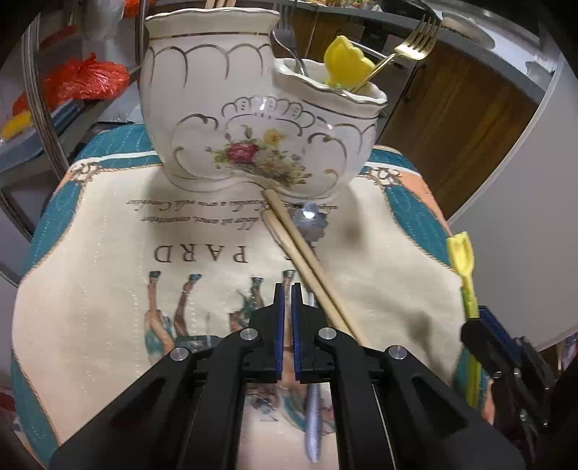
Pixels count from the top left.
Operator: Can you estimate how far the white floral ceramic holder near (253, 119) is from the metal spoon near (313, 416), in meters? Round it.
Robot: Approximately 0.17m
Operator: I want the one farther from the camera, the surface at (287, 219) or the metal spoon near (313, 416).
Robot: The surface at (287, 219)
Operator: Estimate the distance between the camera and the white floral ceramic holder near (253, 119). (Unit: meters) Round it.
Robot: Approximately 0.11m
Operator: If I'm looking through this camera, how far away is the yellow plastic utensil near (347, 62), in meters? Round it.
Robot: Approximately 0.08m
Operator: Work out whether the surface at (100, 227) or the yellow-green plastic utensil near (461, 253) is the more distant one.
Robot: The surface at (100, 227)
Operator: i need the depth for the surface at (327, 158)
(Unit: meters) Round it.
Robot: Approximately 0.13m
